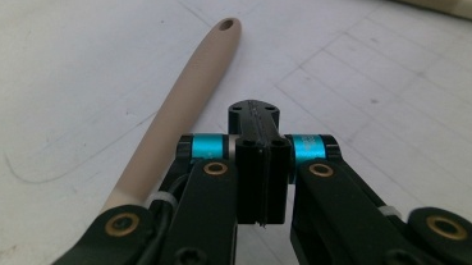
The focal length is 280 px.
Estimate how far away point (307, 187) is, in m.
0.060
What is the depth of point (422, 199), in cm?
11.3
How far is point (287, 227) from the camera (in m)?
0.113
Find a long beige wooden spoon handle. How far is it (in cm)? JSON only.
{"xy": [204, 71], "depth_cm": 15.3}
